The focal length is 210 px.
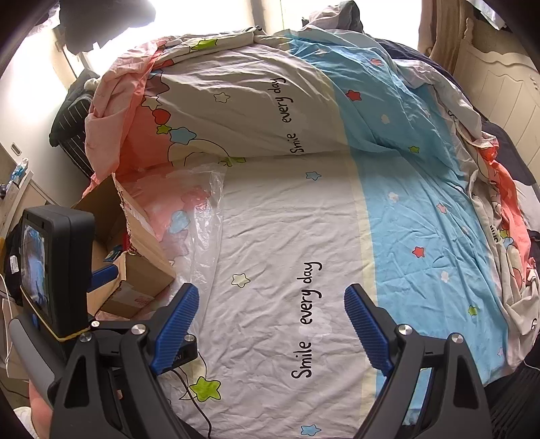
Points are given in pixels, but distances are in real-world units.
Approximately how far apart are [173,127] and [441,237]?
0.686m

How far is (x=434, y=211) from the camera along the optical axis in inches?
15.08

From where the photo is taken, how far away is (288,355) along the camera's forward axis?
0.984 feet

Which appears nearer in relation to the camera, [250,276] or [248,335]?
[248,335]

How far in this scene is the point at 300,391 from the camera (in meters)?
0.266

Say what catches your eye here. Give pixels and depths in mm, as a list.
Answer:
- box (141, 270): 288 mm

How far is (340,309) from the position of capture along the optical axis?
325 mm

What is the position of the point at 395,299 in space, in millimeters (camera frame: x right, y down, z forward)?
(230, 126, 317)

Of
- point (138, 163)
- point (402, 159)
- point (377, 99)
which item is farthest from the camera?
point (138, 163)

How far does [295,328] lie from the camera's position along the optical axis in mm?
319

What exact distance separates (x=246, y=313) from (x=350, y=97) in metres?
0.488

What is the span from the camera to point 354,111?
37.8 centimetres

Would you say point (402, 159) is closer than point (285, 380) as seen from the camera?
No

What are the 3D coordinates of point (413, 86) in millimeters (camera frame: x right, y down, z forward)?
(402, -406, 365)

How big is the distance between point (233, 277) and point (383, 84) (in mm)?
539

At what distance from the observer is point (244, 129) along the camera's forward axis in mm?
429

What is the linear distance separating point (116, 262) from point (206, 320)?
0.189 meters

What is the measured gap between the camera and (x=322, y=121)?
40.3 cm
